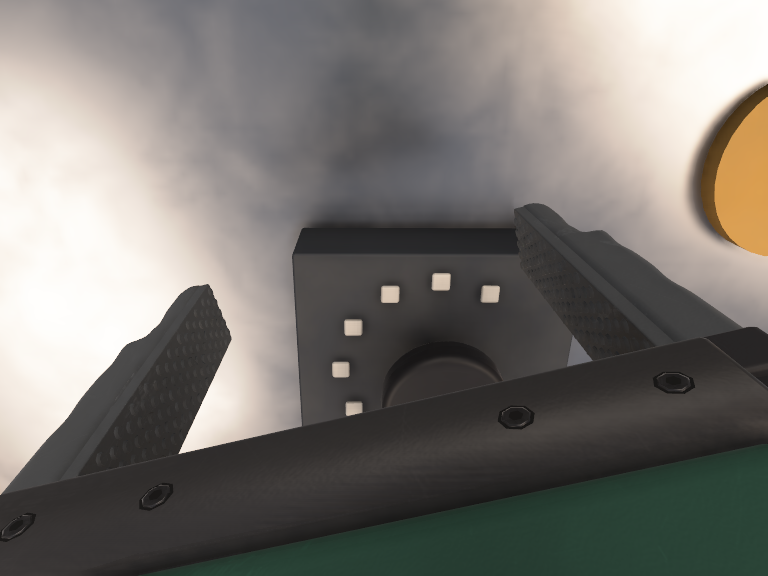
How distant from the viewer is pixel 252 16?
0.880 feet

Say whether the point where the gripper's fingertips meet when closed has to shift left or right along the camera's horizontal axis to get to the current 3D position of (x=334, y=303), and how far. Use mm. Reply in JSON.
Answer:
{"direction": "left", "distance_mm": 21}

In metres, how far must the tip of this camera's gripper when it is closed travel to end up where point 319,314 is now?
0.10

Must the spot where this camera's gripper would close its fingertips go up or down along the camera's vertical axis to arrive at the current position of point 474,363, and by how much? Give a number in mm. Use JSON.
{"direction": "down", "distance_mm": 41}

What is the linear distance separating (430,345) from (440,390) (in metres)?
0.02

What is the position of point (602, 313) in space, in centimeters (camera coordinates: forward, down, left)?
(11.4, 0.6, -4.9)

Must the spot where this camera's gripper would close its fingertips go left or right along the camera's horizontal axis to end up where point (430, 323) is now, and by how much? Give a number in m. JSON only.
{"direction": "right", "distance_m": 0.033}

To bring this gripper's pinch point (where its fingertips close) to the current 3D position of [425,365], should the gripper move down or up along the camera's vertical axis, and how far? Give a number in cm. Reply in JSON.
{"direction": "down", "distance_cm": 4.2}

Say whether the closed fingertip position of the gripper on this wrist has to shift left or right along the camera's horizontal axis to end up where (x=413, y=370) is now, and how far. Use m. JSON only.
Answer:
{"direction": "right", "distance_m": 0.021}

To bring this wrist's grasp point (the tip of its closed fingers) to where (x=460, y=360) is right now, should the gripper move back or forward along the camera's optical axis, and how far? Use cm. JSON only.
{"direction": "forward", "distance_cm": 6.2}

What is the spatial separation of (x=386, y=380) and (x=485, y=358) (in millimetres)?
52

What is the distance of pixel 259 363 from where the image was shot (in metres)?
0.35

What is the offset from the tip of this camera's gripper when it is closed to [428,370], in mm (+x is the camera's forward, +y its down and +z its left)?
(62, 44, -28)

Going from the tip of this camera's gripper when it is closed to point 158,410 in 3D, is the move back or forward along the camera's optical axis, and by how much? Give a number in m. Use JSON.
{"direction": "back", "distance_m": 0.054}

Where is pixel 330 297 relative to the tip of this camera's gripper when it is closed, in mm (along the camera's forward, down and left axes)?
(94, 10, 23)

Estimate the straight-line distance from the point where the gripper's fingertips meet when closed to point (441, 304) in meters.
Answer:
0.11

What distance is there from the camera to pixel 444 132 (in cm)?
29.6

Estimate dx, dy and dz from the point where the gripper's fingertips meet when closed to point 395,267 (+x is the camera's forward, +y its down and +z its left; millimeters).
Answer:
(89, -7, -12)

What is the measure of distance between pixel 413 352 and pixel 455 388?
27 millimetres

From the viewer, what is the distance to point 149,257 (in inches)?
12.53
